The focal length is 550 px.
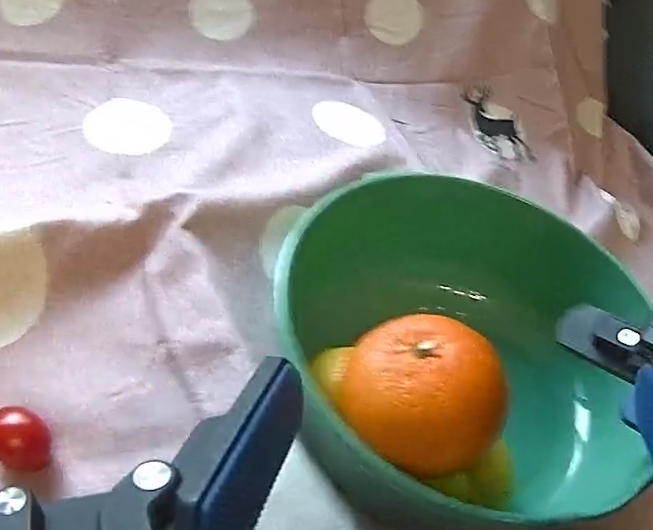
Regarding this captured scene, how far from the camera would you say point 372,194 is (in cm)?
28.4

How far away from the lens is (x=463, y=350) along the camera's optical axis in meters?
0.185

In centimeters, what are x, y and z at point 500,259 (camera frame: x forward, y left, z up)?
(31.7, -10.5, 0.3)

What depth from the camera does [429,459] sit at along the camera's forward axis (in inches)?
6.91

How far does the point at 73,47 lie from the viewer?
40.4 centimetres

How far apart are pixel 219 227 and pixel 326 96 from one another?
0.796 ft

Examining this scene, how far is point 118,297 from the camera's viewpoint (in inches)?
10.35

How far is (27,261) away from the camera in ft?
0.815

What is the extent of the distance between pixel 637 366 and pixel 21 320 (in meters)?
0.264

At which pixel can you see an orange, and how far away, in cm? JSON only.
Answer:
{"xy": [426, 393], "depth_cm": 17.6}

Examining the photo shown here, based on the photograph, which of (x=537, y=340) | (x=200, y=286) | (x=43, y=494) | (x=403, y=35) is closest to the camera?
(x=43, y=494)

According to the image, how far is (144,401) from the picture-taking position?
22.6 centimetres

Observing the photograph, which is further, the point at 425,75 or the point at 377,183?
the point at 425,75

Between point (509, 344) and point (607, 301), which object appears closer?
point (607, 301)

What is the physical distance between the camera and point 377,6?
55.7cm

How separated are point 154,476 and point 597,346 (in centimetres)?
13.6

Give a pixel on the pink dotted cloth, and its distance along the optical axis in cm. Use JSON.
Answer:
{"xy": [164, 72], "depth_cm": 43.6}

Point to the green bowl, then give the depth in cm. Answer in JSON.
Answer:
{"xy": [386, 214], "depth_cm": 29.2}

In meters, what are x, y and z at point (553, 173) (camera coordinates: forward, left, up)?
(0.549, -0.244, 0.100)

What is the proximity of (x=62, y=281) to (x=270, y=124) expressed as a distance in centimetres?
23.0
